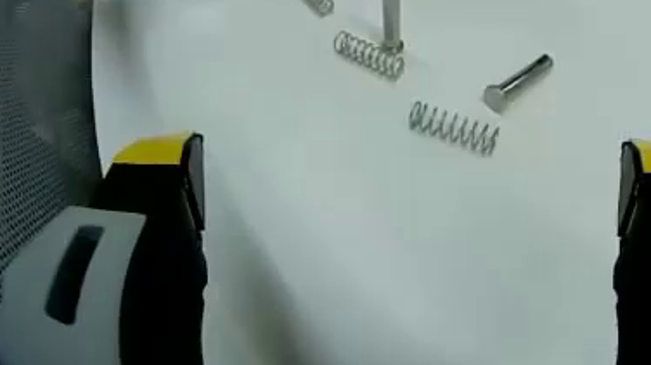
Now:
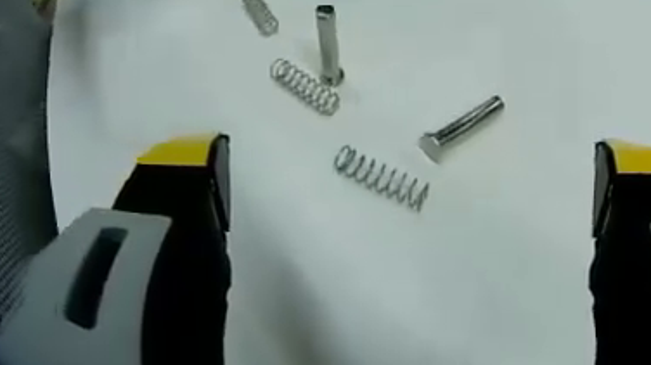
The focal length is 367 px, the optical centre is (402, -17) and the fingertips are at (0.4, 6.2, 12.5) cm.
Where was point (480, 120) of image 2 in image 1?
[534, 75]
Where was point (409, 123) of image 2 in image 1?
[467, 83]
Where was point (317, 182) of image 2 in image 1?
[385, 142]
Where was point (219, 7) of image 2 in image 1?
out of view
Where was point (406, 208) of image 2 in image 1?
[476, 154]
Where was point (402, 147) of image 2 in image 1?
[466, 103]
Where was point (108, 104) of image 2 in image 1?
[157, 90]
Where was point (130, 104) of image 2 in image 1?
[185, 85]
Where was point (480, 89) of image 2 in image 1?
[528, 51]
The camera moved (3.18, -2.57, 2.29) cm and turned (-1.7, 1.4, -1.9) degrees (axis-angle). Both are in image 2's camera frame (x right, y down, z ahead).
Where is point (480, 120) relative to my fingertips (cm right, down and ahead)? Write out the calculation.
In image 1: (534, 75)
Lens distortion: small
With the camera's turn undone = (534, 75) rotated by (1.7, -1.4, 1.9) degrees = (520, 67)
Parallax in y = 67 - 120 = -53 px
Pixels from centre = 67 - (-17) = 84 px
Depth = (focal length * move down - pixels from centre * move ahead) / parallax = (367 * (-2.57) - 84 * 2.29) / (-53) = (-943.19 - 192.36) / (-53) = -1135.55 / (-53) = 21.4 cm
Right of the camera ≈ 4.9 cm
Down from the camera ≈ 8.6 cm
Offset = (right, down, depth) - fingertips = (4.9, 8.6, 21.4) - (0.4, 6.2, 12.5) = (4.5, 2.4, 8.9) cm
Between the fingers? no
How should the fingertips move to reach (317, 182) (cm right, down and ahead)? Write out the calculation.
In image 1: (385, 142)
Lens distortion: too large to triangulate
Estimated depth ≈ 17.4 cm
Right of the camera ≈ -4.6 cm
Down from the camera ≈ 10.8 cm
Offset = (right, down, depth) - fingertips = (-4.6, 10.8, 17.4) - (0.4, 6.2, 12.5) = (-5.0, 4.6, 4.9) cm
Between the fingers? no
